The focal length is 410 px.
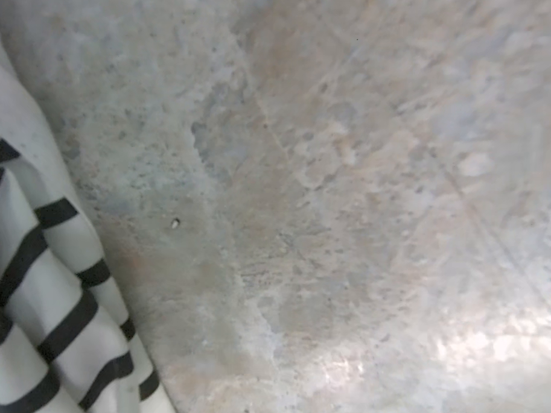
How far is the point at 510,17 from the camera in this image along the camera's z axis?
0.256ft

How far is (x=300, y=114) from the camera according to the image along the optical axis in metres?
0.088

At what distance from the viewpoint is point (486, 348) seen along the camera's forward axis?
97 millimetres

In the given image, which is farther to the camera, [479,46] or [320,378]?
[320,378]

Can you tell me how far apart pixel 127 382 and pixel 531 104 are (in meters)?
0.108

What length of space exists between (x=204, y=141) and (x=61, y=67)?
0.037m

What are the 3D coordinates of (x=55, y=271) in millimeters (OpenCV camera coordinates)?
(-53, 15, 93)

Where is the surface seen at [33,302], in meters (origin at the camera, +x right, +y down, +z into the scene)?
(-0.058, 0.022, 0.092)

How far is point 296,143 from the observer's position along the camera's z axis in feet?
0.296

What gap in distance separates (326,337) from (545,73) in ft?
0.226

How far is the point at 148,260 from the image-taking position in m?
0.104

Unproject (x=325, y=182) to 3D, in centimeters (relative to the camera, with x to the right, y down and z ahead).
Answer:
(1.1, -0.4, 9.2)

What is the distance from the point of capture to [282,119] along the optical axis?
8.9 centimetres

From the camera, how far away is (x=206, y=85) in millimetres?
89

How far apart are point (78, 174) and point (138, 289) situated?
0.106ft

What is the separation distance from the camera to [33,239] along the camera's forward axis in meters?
0.091

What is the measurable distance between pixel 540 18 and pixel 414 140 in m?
0.027

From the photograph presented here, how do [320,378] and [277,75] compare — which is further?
[320,378]

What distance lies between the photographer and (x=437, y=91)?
0.273 feet

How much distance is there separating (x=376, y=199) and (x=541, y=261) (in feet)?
0.120
